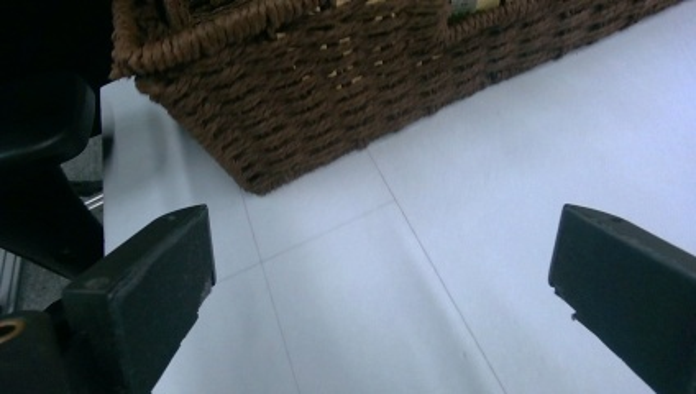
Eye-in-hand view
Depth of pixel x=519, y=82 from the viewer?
0.248 meters.
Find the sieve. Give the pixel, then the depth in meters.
I can't find the sieve in this picture.
